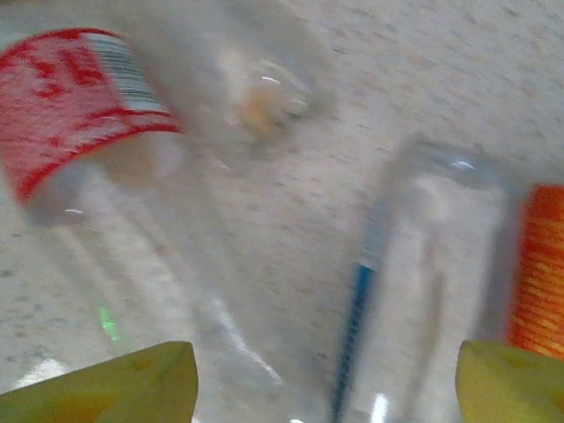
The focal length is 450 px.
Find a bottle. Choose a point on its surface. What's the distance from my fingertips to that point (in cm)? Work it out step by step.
Where the fingertips would meet: pixel (325, 362), depth ≈ 9.3 cm
Bottle: pixel (96, 159), depth ≈ 14.2 cm
Ahead = object depth - fingertip depth = 14.2 - 9.3 = 4.9 cm
Right of the fingertips ≈ -7.2 cm
Down from the fingertips ≈ -4.6 cm
Distance = √(ahead² + right² + down²) = √(4.9² + (-7.2)² + (-4.6)²) = 9.8 cm
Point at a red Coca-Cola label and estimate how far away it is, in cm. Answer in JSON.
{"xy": [67, 93], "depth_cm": 14.3}
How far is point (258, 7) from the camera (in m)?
0.204
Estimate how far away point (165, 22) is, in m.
0.202
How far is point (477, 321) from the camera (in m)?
0.147
